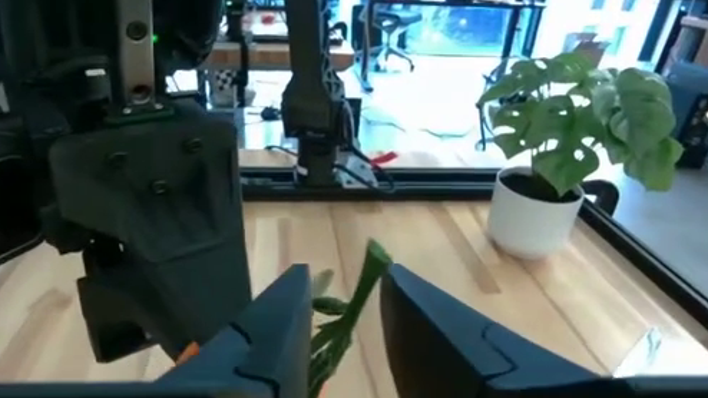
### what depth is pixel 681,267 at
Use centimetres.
It's 222.9 cm away.

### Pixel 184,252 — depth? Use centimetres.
It's roughly 13.4 cm from the lens.

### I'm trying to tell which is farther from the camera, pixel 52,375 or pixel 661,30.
Pixel 661,30.

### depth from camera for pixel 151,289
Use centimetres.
About 16.2 cm from the camera.

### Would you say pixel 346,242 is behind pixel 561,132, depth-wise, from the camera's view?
yep

